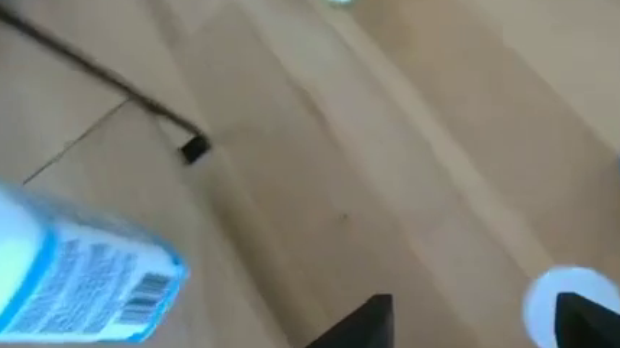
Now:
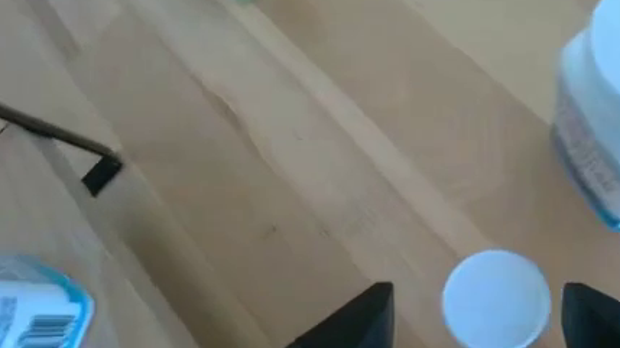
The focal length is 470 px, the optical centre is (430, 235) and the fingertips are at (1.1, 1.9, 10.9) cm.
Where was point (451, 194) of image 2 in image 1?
[517, 208]
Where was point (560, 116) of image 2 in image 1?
out of view
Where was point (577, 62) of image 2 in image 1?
out of view
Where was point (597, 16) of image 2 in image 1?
out of view
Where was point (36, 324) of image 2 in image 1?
[146, 279]
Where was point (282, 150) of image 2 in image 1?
[361, 149]
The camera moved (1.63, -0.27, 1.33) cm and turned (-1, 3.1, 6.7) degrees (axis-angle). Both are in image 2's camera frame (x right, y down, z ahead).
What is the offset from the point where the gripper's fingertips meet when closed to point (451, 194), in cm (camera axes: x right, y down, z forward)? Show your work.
Match in image 1: (517, 208)
Lens distortion: small
With the camera's turn undone = (517, 208) rotated by (1, -3.1, -6.7) degrees = (487, 192)
Parallax in x = 487 - 451 = 36 px
Pixels from centre = 487 - 430 = 57 px
Depth = (focal length * move right - pixels from centre * move ahead) / parallax = (470 * 1.63 - 57 * 1.33) / 36 = (766.1 - 75.81) / 36 = 690.29 / 36 = 19.2 cm
Right of the camera = (x - centre x) * depth / focal length = (451 - 430) * 19.2 / 470 = 0.9 cm
Down from the camera = (y - centre y) * depth / focal length = (194 - 235) * 19.2 / 470 = -1.7 cm
From the fingertips = (right, down, depth) - fingertips = (0.9, -1.7, 19.2) - (1.1, 1.9, 10.9) = (-0.2, -3.6, 8.3) cm
Between the fingers? no
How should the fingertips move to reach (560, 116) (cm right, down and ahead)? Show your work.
Match in image 1: out of view, so can't triangulate
Estimated depth ~ 15.0 cm
Right of the camera = (x - centre x) * depth / focal length = (560 - 430) * 15.0 / 470 = 4.1 cm
Down from the camera = (y - centre y) * depth / focal length = (116 - 235) * 15.0 / 470 = -3.8 cm
From the fingertips = (right, down, depth) - fingertips = (4.1, -3.8, 15.0) - (1.1, 1.9, 10.9) = (3.0, -5.7, 4.1) cm
Between the fingers? no
